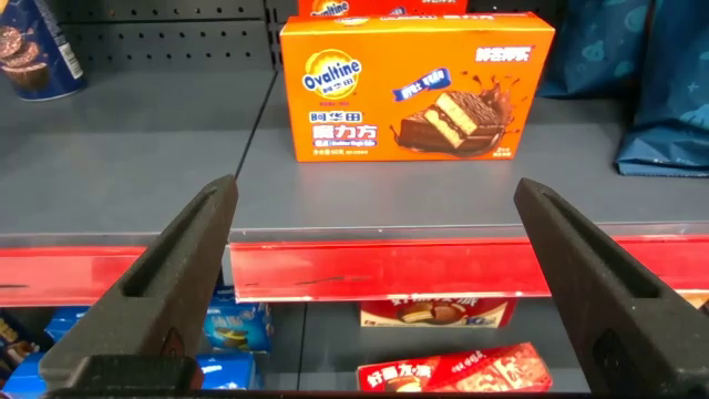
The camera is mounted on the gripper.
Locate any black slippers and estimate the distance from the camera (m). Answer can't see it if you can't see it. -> can't see it
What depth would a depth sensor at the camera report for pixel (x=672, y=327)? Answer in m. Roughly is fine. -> 0.07 metres
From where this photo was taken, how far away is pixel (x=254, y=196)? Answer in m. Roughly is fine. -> 0.27 metres
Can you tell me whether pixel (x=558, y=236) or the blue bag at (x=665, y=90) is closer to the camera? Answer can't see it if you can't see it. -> Pixel (x=558, y=236)
